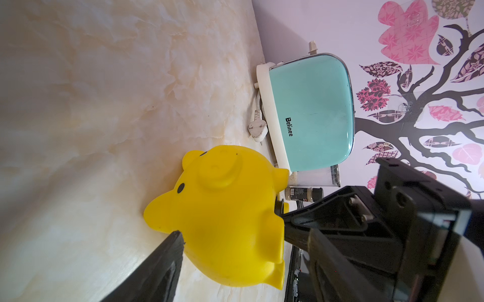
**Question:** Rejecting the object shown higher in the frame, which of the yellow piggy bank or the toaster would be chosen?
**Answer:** the yellow piggy bank

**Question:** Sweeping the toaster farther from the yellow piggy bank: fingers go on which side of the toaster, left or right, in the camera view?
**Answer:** left

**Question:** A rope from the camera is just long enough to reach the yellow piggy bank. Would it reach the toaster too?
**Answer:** no

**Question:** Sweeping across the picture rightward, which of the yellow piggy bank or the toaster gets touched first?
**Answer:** the yellow piggy bank

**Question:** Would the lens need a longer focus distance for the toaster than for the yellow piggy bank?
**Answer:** yes

